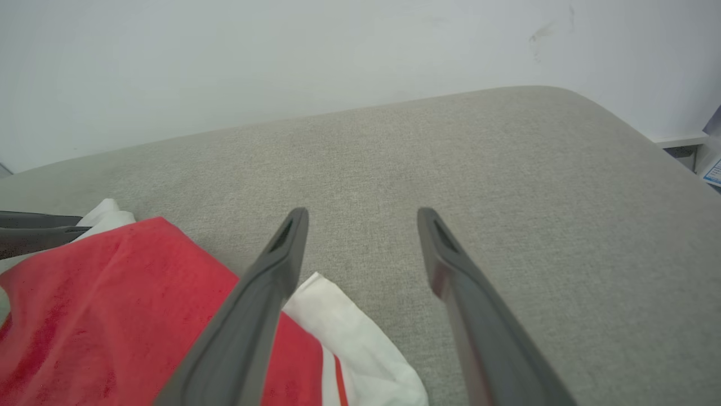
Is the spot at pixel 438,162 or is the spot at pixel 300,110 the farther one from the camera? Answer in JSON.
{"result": "spot at pixel 300,110"}
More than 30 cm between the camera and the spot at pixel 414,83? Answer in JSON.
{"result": true}
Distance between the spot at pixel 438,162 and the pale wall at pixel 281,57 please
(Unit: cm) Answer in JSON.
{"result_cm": 41.4}
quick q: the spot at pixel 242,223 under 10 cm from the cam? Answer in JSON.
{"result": false}
